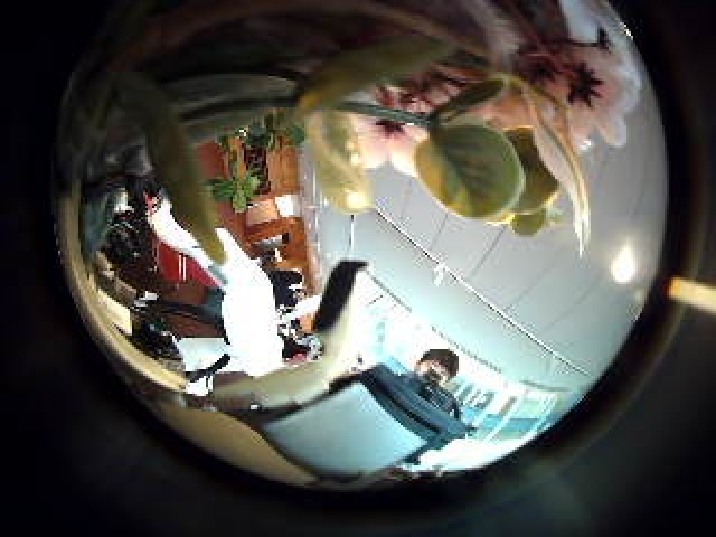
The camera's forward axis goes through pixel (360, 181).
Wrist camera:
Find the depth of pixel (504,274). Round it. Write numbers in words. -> one hundred ten centimetres
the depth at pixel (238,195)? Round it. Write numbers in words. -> one hundred seventy-four centimetres
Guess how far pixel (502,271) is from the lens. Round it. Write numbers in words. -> one hundred twelve centimetres
